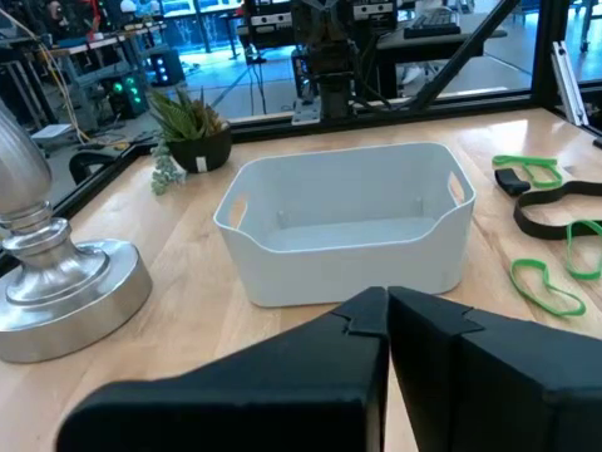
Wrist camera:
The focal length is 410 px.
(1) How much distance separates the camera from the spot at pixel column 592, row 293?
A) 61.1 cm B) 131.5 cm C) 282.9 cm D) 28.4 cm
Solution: D
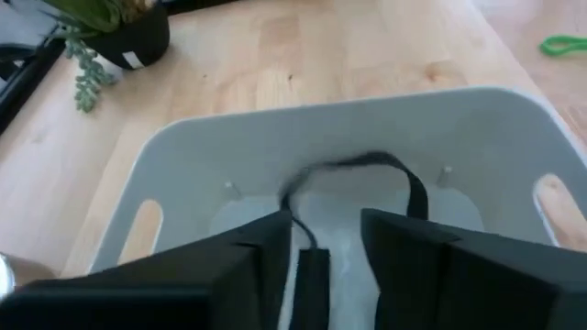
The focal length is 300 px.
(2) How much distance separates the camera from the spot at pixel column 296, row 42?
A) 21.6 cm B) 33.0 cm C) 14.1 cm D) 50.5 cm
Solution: B
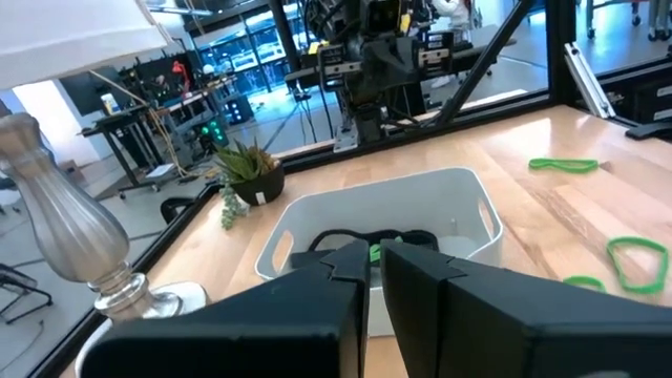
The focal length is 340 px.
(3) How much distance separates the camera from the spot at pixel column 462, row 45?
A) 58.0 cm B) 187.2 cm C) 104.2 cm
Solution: C
